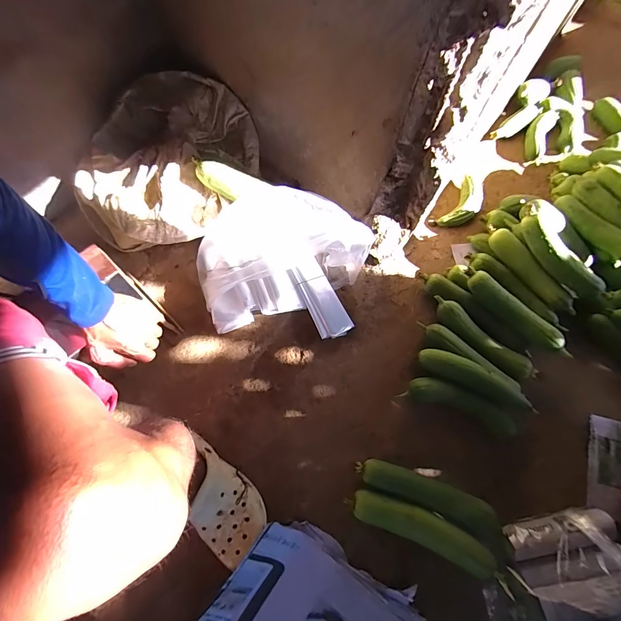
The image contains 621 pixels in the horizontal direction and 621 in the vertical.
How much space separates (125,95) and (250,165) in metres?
0.31

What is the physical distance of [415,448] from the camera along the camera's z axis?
0.64 m

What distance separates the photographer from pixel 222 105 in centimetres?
75.3

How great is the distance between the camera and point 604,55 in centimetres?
109.6

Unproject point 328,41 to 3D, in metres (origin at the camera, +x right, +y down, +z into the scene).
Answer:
(0.032, -0.473, 0.573)

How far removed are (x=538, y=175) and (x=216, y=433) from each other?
103.9 centimetres

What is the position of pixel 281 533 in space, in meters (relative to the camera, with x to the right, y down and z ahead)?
(-0.049, 0.381, 0.557)

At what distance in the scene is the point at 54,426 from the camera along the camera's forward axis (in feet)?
0.73

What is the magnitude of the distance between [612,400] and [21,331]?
1037 mm

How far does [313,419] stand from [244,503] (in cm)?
19.4

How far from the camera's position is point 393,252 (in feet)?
2.53

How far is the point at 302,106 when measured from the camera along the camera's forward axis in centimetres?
69.3

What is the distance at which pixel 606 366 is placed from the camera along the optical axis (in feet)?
2.36

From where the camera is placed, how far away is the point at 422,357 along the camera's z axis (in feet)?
2.21

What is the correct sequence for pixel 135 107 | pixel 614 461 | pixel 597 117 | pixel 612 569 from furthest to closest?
pixel 597 117 > pixel 135 107 > pixel 614 461 > pixel 612 569

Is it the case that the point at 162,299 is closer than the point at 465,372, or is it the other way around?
the point at 465,372

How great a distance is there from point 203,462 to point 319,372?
274mm

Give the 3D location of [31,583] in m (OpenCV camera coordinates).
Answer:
(-0.144, 0.141, 0.169)

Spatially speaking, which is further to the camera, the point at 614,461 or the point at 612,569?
the point at 614,461

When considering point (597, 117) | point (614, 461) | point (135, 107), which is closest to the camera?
point (614, 461)

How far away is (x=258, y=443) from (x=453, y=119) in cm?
67.8

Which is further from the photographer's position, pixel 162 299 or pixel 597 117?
pixel 597 117

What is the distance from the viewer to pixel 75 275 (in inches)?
17.03
